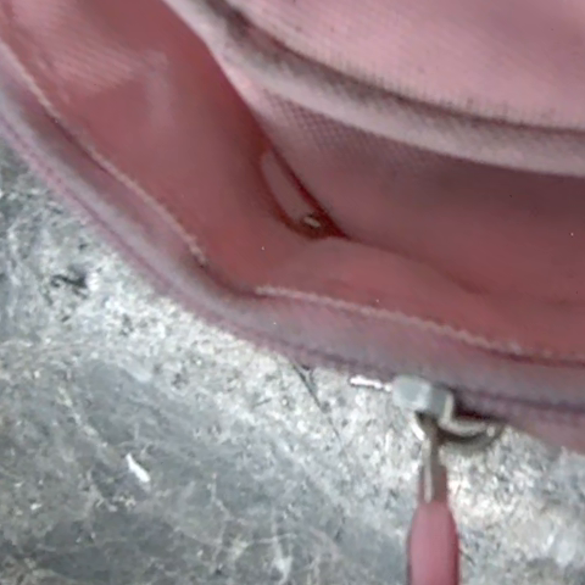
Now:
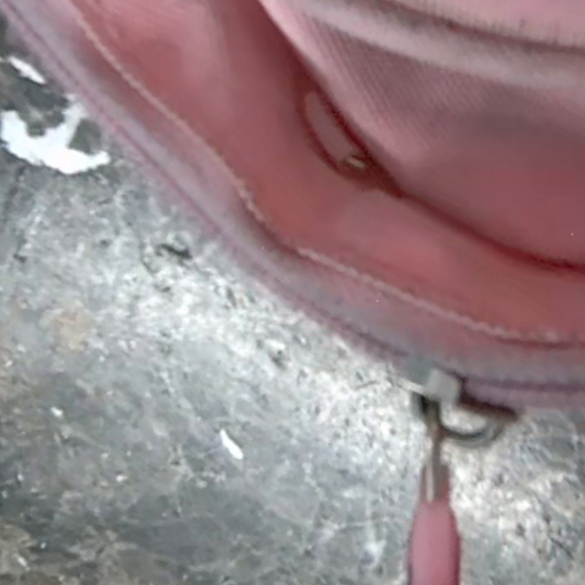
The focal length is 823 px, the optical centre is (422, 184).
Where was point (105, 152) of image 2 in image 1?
out of view
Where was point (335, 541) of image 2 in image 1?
[244, 559]
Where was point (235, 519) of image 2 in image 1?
[147, 542]
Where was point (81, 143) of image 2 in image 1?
out of view
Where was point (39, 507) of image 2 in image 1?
out of view
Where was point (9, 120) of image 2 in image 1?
out of view
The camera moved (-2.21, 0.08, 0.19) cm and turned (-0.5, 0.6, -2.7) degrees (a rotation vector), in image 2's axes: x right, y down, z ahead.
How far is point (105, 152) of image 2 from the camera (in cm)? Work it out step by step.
Same point in image 1: out of view, so can't triangulate
Depth by eye ~ 14.6 cm
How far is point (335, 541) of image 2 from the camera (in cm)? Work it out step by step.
Same point in image 1: (244, 559)
Lens distortion: small, but non-square pixels can throw off triangulation
Depth by eye ~ 15.3 cm
